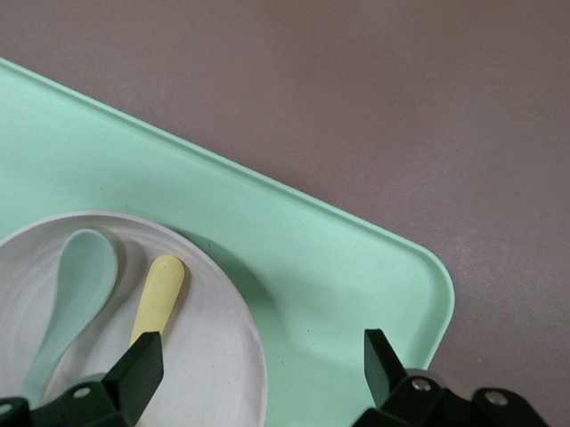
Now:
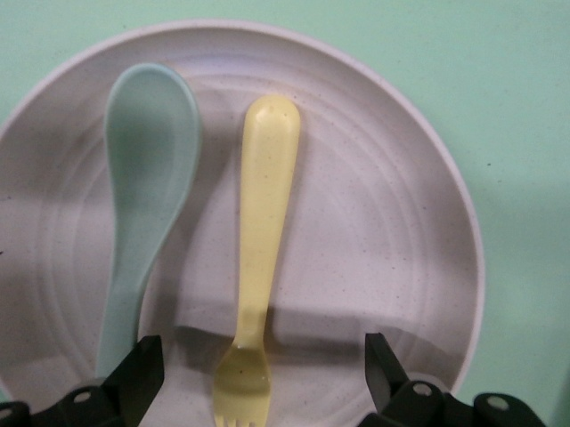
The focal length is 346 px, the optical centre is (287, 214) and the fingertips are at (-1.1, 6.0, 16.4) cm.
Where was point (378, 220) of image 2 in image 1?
[224, 348]
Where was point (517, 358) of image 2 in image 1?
out of view
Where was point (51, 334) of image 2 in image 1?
out of view
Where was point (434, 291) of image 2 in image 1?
[247, 406]
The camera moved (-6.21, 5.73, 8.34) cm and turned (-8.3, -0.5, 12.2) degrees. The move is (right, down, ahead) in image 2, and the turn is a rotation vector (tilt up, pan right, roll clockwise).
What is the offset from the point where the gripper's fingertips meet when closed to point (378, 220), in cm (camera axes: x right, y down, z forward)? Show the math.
Same point in image 1: (224, 348)
Lens distortion: small
With the camera's turn undone = (224, 348) rotated by (8.3, 0.5, -12.2) degrees = (253, 303)
Shift in x = 253 - 378 = -125 px
Pixels from centre = 253 - 287 = -34 px
Depth = (focal length * move right - pixels from centre * move ahead) / shift = (346 * (-6.21) - (-34) * 8.34) / (-125) = (-2148.66 - (-283.56)) / (-125) = -1865.1 / (-125) = 14.9 cm
Right of the camera = (x - centre x) * depth / focal length = (378 - 287) * 14.9 / 346 = 3.9 cm
Down from the camera = (y - centre y) * depth / focal length = (220 - 214) * 14.9 / 346 = 0.3 cm
Offset = (right, down, depth) - fingertips = (3.9, 0.3, 14.9) - (-1.1, 6.0, 16.4) = (5.0, -5.7, -1.5) cm
Between the fingers? no
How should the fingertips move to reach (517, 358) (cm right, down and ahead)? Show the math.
Same point in image 1: out of view, so can't triangulate
Depth by eye ≈ 15.5 cm
Right of the camera ≈ 10.5 cm
Down from the camera ≈ 6.6 cm
Offset = (right, down, depth) - fingertips = (10.5, 6.6, 15.5) - (-1.1, 6.0, 16.4) = (11.6, 0.6, -0.9) cm
Between the fingers? no
